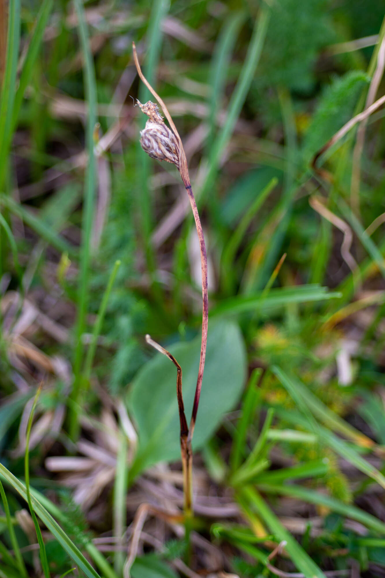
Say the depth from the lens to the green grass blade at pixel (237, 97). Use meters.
0.154
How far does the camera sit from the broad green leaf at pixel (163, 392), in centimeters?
14.2
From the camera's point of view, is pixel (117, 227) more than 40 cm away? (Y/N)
N
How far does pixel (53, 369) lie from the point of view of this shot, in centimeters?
16.6
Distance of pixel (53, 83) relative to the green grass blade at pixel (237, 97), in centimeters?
8.6
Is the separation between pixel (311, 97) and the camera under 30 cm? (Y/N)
Y
